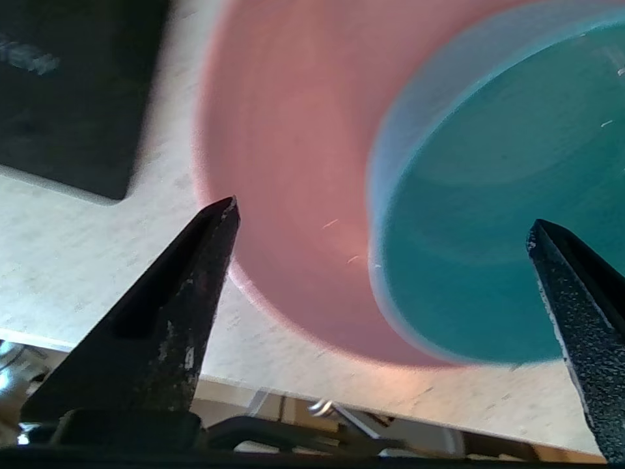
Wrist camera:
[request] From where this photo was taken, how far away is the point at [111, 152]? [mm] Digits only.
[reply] 162
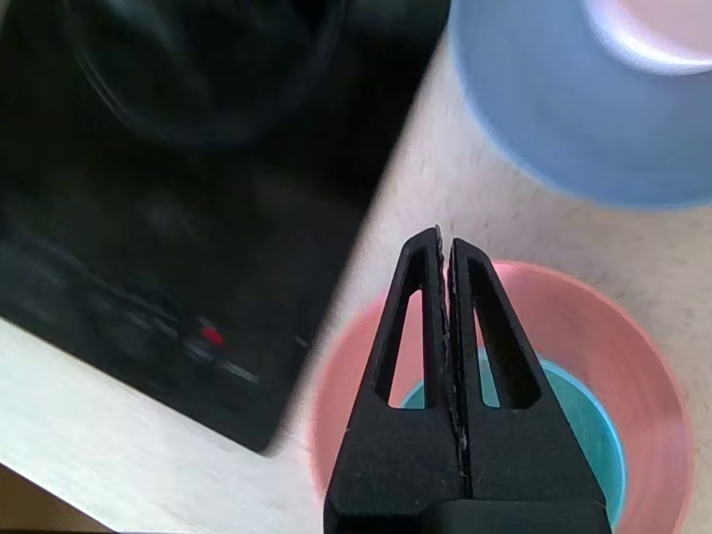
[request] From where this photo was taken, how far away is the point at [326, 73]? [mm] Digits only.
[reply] 327
